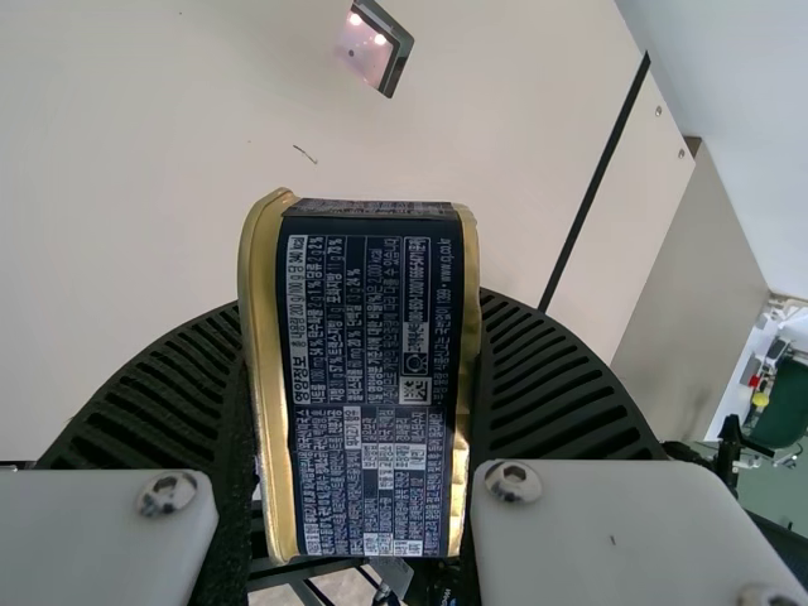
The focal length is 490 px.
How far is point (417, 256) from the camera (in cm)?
9.9
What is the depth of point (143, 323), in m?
0.314
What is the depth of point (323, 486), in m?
0.111
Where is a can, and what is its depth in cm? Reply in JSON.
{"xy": [360, 291], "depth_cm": 9.9}
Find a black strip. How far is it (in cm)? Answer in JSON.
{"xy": [626, 107], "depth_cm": 61.9}
